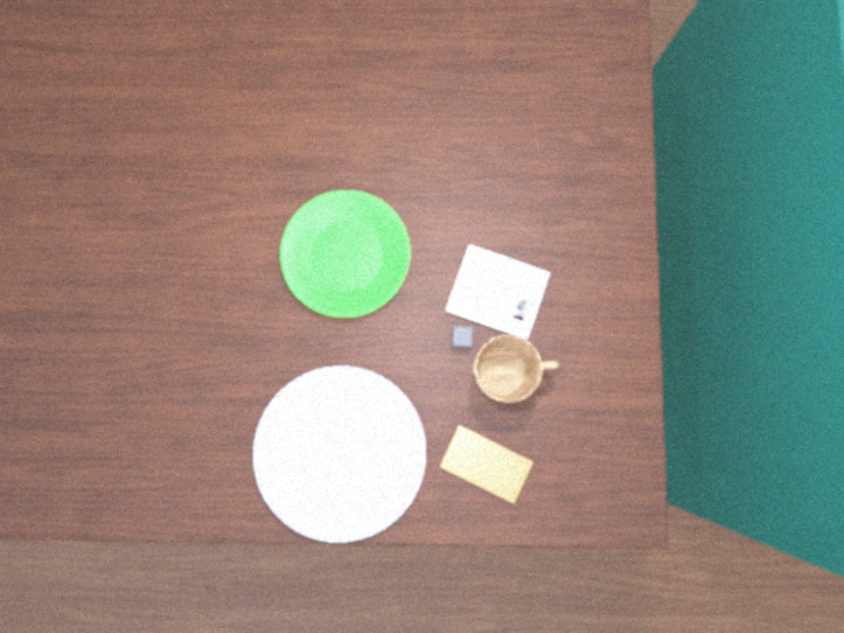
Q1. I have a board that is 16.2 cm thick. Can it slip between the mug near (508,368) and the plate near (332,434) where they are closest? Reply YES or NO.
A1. NO.

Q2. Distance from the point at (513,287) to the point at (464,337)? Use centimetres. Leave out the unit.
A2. 11.5

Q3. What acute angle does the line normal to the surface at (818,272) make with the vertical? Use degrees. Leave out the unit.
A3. 90

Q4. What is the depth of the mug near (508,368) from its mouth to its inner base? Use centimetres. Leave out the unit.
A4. 10.1

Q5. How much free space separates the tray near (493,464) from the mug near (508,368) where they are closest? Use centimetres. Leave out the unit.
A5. 6.4

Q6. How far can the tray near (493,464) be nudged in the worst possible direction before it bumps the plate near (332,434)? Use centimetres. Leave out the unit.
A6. 2.5

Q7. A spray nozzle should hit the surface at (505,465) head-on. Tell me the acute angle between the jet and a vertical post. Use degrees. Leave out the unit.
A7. 1

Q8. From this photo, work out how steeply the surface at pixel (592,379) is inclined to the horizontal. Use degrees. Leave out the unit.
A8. 0

